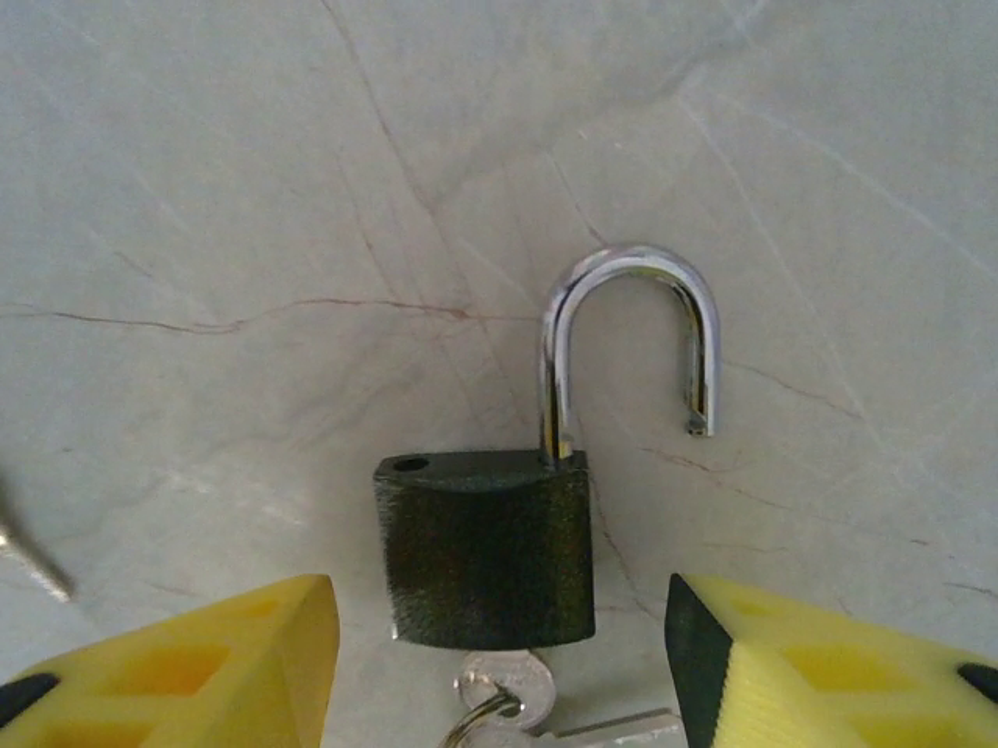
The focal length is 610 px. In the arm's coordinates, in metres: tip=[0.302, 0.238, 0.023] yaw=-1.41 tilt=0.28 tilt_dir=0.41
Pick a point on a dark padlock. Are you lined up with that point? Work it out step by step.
Dark padlock: at (487, 538)
Where the gripper would land: (501, 607)
Error right in the picture: about -0.002 m
Error up in the picture: about 0.013 m
Picture right, in the arm's axes = (cos(yaw), sin(yaw)) = (cos(-1.41), sin(-1.41)) = (0.160, -0.987)
Picture up, in the arm's axes = (-sin(yaw), cos(yaw)) = (0.987, 0.160)
Move = error right * picture right + error up * picture up = -0.002 * (0.160, -0.987) + 0.013 * (0.987, 0.160) = (0.013, 0.004) m
New position = tip + move = (0.302, 0.238) + (0.013, 0.004) = (0.315, 0.242) m
Distance to move = sqrt(0.013^2 + 0.004^2) = 0.014 m
Lined up (within 0.02 m)? 0.014 < 0.02, so yes
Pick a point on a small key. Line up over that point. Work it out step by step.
Small key: at (60, 592)
Where the gripper would land: (501, 607)
Error right in the picture: about -0.083 m
Error up in the picture: about -0.008 m (measured in the arm's xy plane; from this camera angle, the point appears above the landing spot)
Picture right, in the arm's axes = (cos(yaw), sin(yaw)) = (cos(-1.41), sin(-1.41)) = (0.160, -0.987)
Picture up, in the arm's axes = (-sin(yaw), cos(yaw)) = (0.987, 0.160)
Move = error right * picture right + error up * picture up = -0.083 * (0.160, -0.987) + (-0.008) * (0.987, 0.160) = (-0.021, 0.081) m
New position = tip + move = (0.302, 0.238) + (-0.021, 0.081) = (0.281, 0.319) m
Distance to move = sqrt((-0.021)^2 + 0.081^2) = 0.084 m
Lined up before the move (within 0.02 m)? 0.084 >= 0.02, so no
